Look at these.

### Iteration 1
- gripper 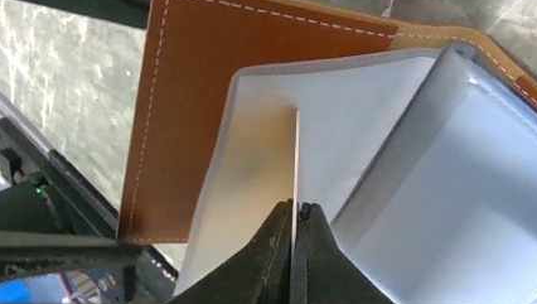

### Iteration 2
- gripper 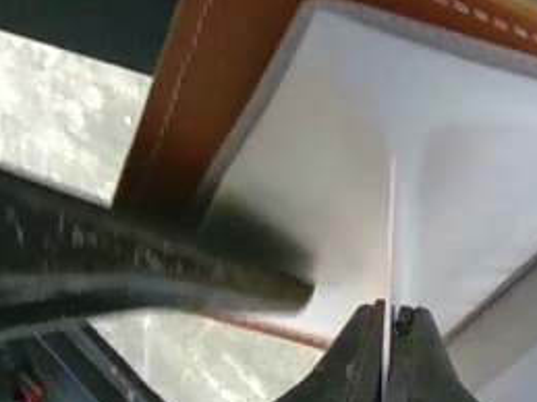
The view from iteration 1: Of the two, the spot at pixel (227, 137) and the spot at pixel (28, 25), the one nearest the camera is the spot at pixel (227, 137).
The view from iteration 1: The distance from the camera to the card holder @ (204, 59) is 13.4 centimeters.
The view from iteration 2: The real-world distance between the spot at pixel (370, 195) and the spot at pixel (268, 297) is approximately 2.8 centimeters.
